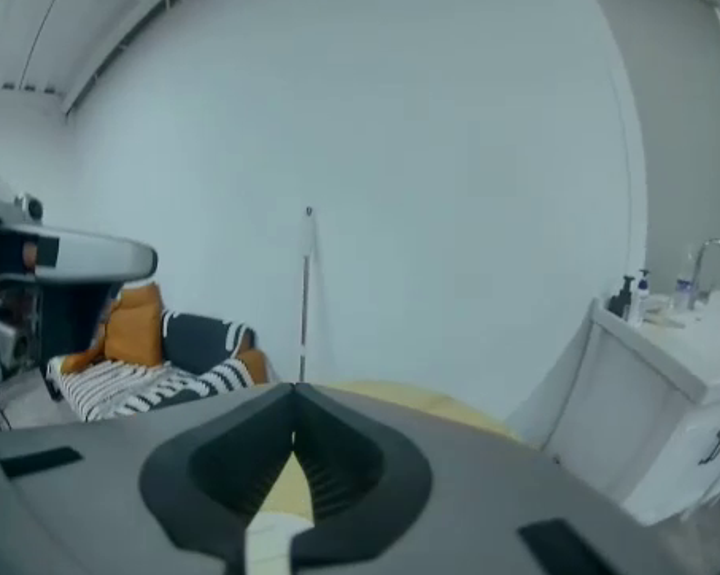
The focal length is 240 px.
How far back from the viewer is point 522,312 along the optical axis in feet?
2.476

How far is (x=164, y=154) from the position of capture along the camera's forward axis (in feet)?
2.887

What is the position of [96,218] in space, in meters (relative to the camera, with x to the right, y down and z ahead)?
(-2.048, -0.533, 1.136)

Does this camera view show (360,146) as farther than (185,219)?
No

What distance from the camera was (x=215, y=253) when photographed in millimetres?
945

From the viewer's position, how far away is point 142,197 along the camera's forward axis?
0.973 meters

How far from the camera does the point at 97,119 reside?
3.069ft

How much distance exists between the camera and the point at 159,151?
2.890 feet

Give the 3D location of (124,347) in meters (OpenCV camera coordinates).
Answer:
(-1.257, 0.364, 0.911)

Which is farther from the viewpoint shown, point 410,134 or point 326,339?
point 326,339

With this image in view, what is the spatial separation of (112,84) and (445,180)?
7.903 ft

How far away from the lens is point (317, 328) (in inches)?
36.27

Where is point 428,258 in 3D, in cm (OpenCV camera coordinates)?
(22.0, -9.2, 77.9)

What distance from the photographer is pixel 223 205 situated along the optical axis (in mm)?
881

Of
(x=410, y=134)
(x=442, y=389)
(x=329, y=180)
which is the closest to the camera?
(x=410, y=134)

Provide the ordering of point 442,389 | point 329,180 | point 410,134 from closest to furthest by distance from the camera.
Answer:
point 410,134
point 329,180
point 442,389

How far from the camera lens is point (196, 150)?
0.841 metres

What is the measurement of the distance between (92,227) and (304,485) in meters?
2.372

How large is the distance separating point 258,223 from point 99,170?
5.534 ft

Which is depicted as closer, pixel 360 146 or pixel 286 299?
pixel 360 146

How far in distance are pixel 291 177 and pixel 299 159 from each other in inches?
2.77

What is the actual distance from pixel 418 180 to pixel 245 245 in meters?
0.702

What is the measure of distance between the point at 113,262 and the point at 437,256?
785mm
